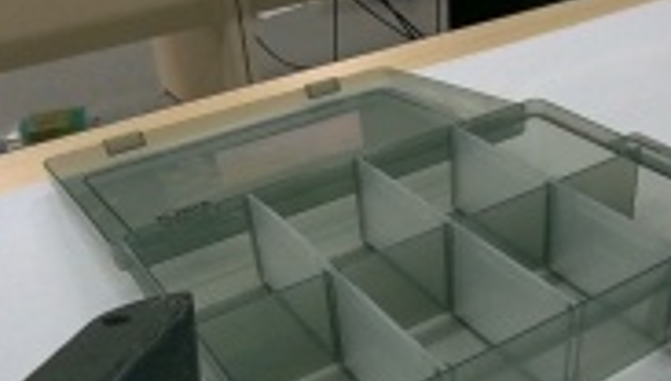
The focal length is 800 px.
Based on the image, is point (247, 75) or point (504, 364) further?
point (247, 75)

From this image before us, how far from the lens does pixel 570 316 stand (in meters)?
0.23

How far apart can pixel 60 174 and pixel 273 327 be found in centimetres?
19.6

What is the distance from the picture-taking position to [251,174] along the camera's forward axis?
1.346 ft

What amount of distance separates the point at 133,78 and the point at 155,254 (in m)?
2.19

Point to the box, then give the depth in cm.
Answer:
(573, 342), 23.1 cm

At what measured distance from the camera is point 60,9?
63.44 inches

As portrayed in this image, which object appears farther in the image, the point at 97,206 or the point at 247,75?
the point at 247,75

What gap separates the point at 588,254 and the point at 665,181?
0.05 m

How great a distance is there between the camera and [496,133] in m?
0.36

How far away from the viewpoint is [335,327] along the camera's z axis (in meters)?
0.27

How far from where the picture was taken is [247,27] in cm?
178.5

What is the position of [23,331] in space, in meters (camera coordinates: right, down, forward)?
(-0.118, 0.055, 0.315)

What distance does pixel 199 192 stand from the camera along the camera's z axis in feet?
1.30

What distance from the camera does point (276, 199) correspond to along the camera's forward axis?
315mm

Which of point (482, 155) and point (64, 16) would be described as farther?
point (64, 16)

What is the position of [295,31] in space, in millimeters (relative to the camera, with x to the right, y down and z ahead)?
(-110, -470, 2484)

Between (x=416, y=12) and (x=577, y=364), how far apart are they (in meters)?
1.83
